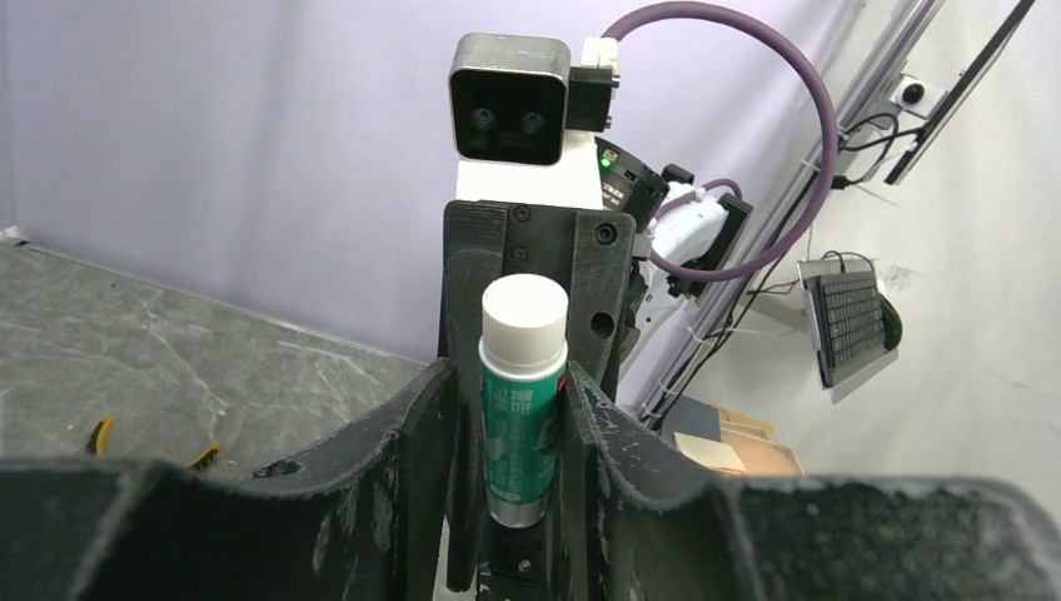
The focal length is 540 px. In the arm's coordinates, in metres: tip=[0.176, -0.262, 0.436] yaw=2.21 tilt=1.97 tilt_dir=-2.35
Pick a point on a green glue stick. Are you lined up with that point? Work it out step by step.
Green glue stick: at (524, 299)
Where the gripper would land if lowered vertically: below the image
Offset right in the image ≈ -0.006 m
Offset up in the image ≈ -0.023 m, ignoring height (the point only appears above the landing spot because of the viewpoint)
Image right, in the arm's axes = (cos(yaw), sin(yaw)) = (cos(2.21), sin(2.21)) = (-0.597, 0.803)
Image up, in the arm's axes = (-sin(yaw), cos(yaw)) = (-0.803, -0.597)
Move = offset right × image right + offset up × image up = -0.006 × (-0.597, 0.803) + (-0.023) × (-0.803, -0.597) = (0.022, 0.009) m
Goal = tip + move = (0.176, -0.262) + (0.022, 0.009) = (0.198, -0.253) m
Length of the move = √(0.022² + 0.009²) = 0.024 m
Lined up (within 0.02 m)? 0.024 ≥ 0.02, so no
